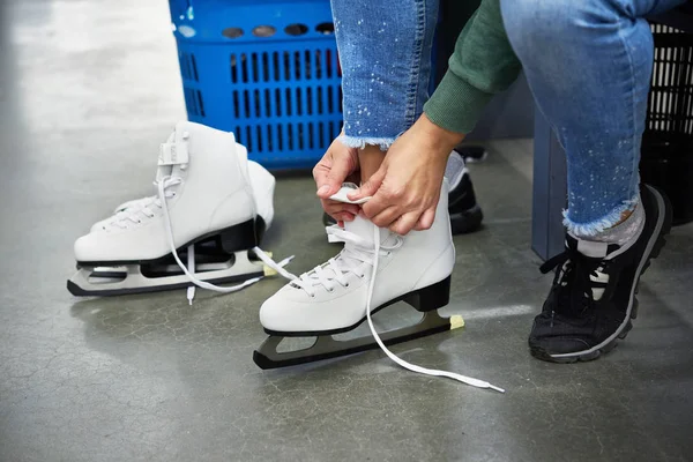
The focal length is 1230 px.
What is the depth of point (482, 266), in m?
1.80
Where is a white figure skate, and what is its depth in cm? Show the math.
Position in the image: (364, 292)
Opposite edges: (253, 355), (454, 253)
Span in the image = √((454 - 253)² + (355 - 253)²) = 225 px
True span ≈ 28.1 cm
Distance = focal length · true span / span in the image = 1230 · 28.1 / 225 = 153.6 cm
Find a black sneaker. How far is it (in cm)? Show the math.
Position in the image: (596, 289)
Opposite edges: (545, 358), (665, 199)
Span in the image = √((665 - 545)² + (358 - 199)²) = 199 px
True span ≈ 24.4 cm
Distance = focal length · true span / span in the image = 1230 · 24.4 / 199 = 150.8 cm
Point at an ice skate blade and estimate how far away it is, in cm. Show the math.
Position in the image: (348, 345)
Opposite edges: (253, 359), (449, 325)
Span in the image = √((449 - 253)² + (359 - 325)²) = 199 px
True span ≈ 25.0 cm
Distance = focal length · true span / span in the image = 1230 · 25.0 / 199 = 154.5 cm
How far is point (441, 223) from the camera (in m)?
1.54
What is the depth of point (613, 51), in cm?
126.9
